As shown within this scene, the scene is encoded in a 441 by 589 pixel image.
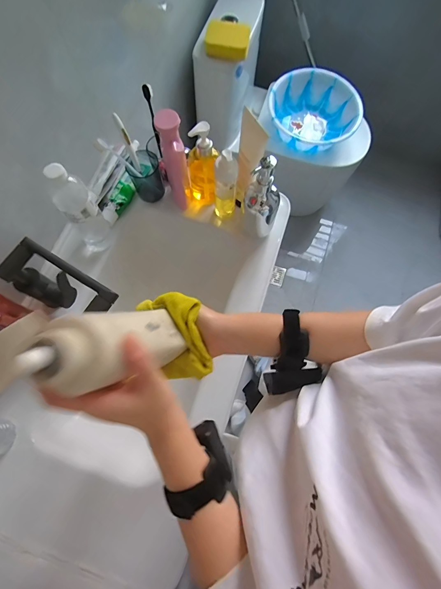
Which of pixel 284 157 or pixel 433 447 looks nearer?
pixel 433 447

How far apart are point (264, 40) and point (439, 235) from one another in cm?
109.6

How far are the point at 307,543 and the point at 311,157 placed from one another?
120.9 centimetres

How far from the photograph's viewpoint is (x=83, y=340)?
0.749 feet

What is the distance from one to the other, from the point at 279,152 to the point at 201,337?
40.53 inches

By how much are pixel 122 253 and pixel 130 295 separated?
0.138 m

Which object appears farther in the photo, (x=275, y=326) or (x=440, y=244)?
(x=440, y=244)

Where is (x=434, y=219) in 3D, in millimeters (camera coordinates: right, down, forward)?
(957, -336, 1380)

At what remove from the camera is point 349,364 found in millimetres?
336

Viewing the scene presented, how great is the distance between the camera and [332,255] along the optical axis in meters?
1.487

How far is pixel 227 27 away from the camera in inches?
34.62

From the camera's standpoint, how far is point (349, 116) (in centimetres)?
113.3

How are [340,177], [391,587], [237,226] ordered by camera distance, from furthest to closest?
[340,177], [237,226], [391,587]

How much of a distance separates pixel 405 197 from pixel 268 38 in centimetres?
85.0

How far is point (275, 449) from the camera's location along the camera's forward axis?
0.352m

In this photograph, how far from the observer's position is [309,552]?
22.1 centimetres

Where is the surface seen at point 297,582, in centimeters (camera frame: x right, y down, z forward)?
(5.6, 20.9, 22.4)

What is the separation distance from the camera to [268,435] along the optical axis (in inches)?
14.53

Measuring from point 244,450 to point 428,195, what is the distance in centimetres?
144.5

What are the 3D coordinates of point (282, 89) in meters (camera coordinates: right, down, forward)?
(0.229, -0.750, 1.132)

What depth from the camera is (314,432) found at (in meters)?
0.288

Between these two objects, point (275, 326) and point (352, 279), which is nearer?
point (275, 326)

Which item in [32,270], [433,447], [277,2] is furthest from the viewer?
[277,2]
